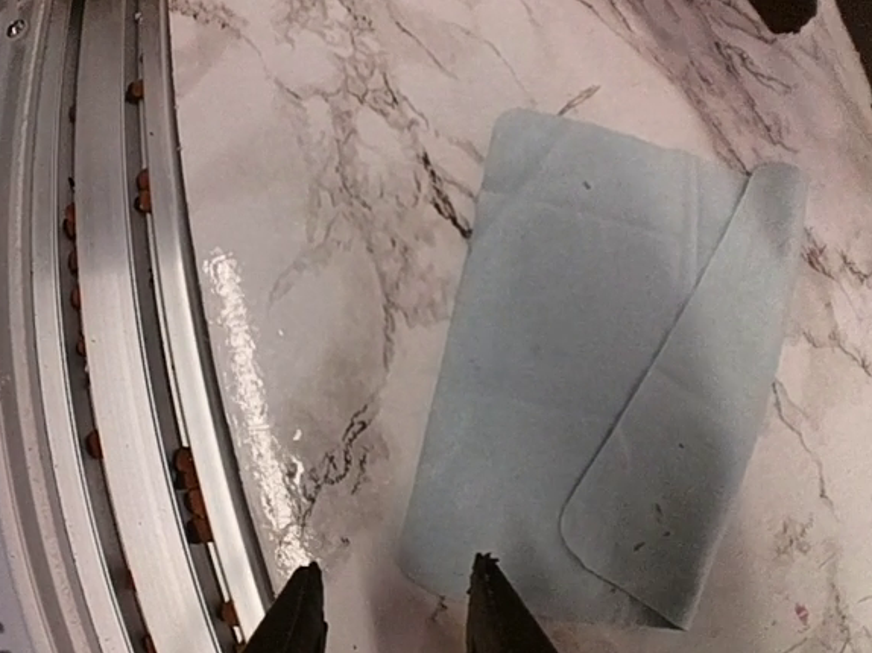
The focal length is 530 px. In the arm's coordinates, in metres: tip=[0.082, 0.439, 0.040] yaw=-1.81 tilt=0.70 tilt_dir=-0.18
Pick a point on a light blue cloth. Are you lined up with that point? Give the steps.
Light blue cloth: at (617, 331)
Spot straight below the gripper: (400, 561)
Error right in the picture ≈ 0.059 m
Error up in the picture ≈ 0.058 m
Picture right, in the arm's axes = (cos(yaw), sin(yaw)) = (cos(-1.81), sin(-1.81)) = (-0.237, -0.972)
Picture up, in the arm's axes = (-sin(yaw), cos(yaw)) = (0.972, -0.237)
Move = error right × picture right + error up × picture up = 0.059 × (-0.237, -0.972) + 0.058 × (0.972, -0.237) = (0.042, -0.071) m
Goal = tip + move = (0.082, 0.439) + (0.042, -0.071) = (0.124, 0.368) m
Length of the move = √(0.042² + (-0.071)²) = 0.082 m
Lined up (within 0.02 m)? 0.082 ≥ 0.02, so no
